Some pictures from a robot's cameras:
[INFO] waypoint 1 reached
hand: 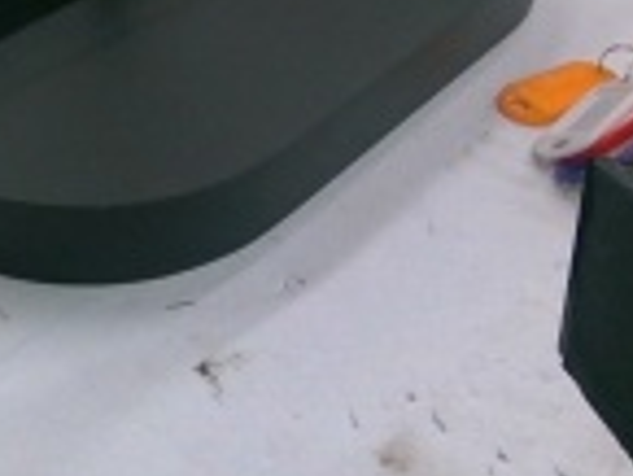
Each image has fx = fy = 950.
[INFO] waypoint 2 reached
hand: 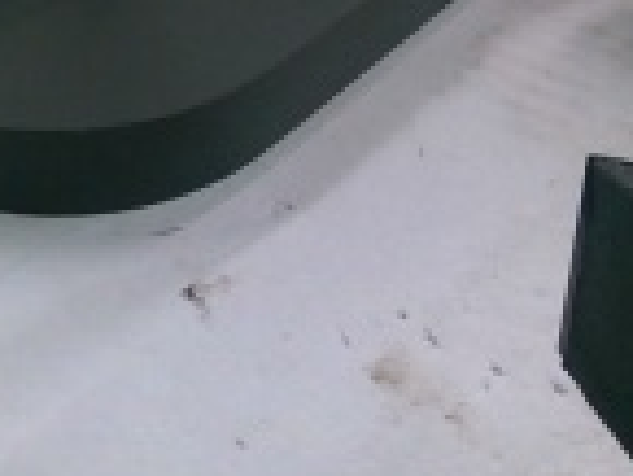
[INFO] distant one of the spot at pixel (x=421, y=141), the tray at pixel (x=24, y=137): the spot at pixel (x=421, y=141)
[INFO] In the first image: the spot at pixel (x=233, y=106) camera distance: 32 cm
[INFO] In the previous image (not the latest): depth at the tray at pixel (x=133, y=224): 25 cm
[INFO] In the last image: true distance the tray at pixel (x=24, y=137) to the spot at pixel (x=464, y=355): 12 cm
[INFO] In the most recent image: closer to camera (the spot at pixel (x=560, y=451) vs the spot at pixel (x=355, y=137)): the spot at pixel (x=560, y=451)
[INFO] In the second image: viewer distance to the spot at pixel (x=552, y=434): 22 cm
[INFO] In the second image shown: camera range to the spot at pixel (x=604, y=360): 11 cm
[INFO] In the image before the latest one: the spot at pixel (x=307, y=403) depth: 24 cm
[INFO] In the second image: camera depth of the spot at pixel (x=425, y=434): 22 cm
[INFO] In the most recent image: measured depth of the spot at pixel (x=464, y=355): 23 cm
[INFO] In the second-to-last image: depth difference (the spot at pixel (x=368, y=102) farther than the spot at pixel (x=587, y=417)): 5 cm
